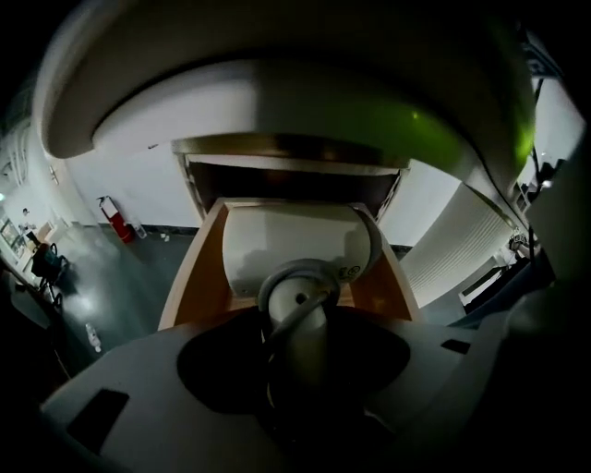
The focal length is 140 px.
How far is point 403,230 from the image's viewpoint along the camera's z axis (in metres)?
0.834

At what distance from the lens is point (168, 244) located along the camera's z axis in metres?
0.818

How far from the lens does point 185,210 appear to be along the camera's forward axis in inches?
30.80

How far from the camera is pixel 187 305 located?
9.3 centimetres

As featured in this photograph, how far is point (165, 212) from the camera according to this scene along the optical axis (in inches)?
31.22

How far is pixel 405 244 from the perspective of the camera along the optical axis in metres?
0.945

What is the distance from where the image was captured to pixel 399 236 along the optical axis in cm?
87.4

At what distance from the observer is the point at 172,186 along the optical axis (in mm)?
649
